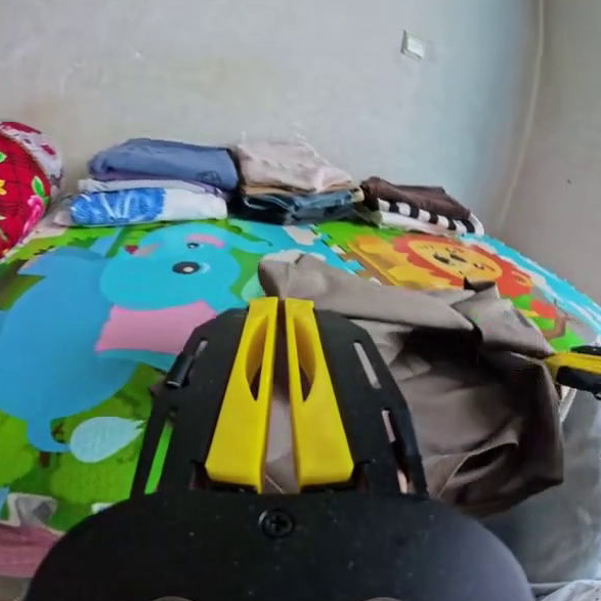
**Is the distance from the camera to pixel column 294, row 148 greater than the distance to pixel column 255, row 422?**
yep

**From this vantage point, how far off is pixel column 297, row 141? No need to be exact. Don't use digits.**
one hundred six centimetres

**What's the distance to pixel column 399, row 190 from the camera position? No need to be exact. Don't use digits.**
one hundred centimetres

